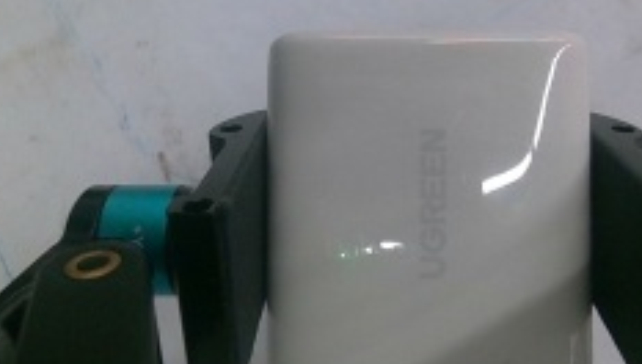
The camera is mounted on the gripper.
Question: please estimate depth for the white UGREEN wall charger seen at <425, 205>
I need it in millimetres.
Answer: around 86 millimetres

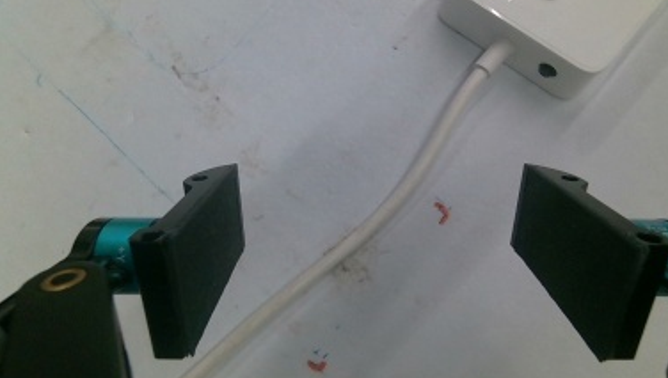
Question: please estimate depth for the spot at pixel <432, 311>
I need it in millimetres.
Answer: around 181 millimetres

